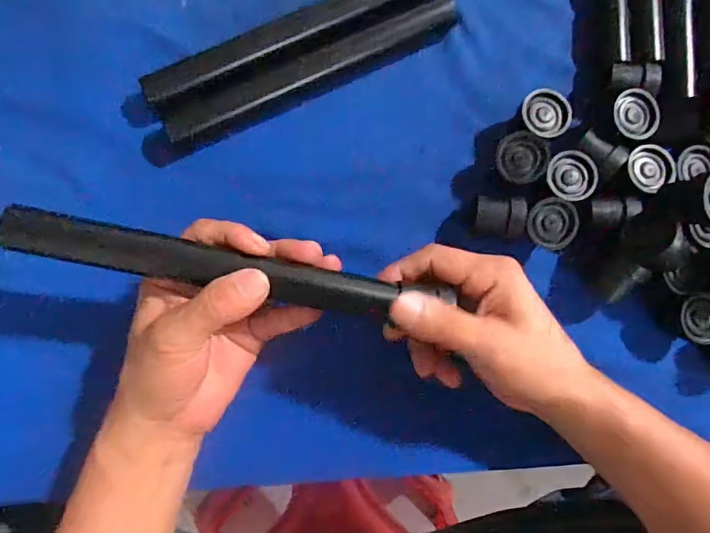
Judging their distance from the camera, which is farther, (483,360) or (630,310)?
(630,310)

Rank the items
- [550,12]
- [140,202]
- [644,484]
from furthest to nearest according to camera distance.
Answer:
[550,12] > [140,202] > [644,484]

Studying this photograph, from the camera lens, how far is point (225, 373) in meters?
0.301

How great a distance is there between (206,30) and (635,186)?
0.322 m

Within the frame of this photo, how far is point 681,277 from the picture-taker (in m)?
0.324

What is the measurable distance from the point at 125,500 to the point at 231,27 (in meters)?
0.314

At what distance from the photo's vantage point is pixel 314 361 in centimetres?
34.2

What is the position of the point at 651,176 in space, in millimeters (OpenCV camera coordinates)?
(209, -63, 332)

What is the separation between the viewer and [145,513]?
274 mm

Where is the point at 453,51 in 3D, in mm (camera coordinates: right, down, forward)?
(74, -160, 360)

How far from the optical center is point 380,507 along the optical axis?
595 mm

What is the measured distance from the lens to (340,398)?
340mm

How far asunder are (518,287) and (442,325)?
0.052 m

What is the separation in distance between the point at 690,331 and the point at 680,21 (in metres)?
0.227

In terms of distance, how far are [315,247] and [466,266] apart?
0.090 m

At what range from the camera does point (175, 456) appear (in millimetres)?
284

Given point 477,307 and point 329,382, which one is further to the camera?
point 329,382

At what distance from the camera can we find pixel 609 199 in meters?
0.335

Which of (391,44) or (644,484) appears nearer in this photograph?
(644,484)

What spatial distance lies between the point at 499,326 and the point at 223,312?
150 millimetres

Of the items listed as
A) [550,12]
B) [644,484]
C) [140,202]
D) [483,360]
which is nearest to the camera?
[483,360]

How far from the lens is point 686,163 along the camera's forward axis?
0.335 metres

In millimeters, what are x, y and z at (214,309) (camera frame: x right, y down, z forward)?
(-72, 22, 249)
